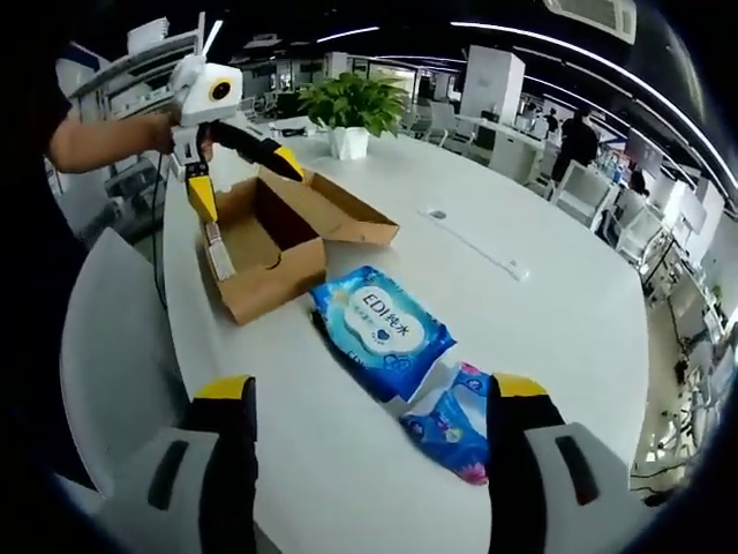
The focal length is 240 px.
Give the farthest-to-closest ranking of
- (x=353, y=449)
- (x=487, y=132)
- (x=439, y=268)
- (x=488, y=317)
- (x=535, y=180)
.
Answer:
(x=487, y=132) > (x=535, y=180) > (x=439, y=268) > (x=488, y=317) > (x=353, y=449)

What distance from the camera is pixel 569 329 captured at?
1.088ft

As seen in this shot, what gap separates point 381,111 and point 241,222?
56.6 cm

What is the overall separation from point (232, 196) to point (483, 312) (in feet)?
1.79

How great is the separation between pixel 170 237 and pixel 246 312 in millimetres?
390

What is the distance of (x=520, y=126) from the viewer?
381.7cm

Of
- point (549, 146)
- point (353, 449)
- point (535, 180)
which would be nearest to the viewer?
point (353, 449)

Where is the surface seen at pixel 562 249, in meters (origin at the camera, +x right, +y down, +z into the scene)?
(0.528, -0.065, 0.513)

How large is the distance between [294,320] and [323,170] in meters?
0.56

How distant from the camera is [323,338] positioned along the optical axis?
31.4cm

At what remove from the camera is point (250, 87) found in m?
4.23

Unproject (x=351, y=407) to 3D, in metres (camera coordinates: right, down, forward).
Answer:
(-0.022, 0.155, 0.250)

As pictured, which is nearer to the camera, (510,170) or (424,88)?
(510,170)

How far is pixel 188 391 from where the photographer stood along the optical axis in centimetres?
22.9

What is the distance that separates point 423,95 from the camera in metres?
4.85

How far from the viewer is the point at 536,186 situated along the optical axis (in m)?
2.29

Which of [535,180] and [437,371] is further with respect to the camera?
[535,180]

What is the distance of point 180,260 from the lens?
1.307 ft

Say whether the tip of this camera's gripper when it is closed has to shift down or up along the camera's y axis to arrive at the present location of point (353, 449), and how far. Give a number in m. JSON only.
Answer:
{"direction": "down", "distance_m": 0.137}

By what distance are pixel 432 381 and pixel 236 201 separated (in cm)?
51.4

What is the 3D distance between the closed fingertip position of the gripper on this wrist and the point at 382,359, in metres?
0.14

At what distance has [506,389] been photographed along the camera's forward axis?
8.1 centimetres

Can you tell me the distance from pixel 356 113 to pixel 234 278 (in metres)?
0.67

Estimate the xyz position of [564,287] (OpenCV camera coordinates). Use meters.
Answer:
(0.428, 0.032, 0.409)

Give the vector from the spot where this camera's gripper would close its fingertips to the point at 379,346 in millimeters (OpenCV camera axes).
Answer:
(0, 29, 144)

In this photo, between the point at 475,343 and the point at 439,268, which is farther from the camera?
the point at 439,268

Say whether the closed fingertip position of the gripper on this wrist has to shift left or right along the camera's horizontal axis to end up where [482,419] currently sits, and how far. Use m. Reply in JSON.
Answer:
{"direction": "right", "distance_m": 0.101}
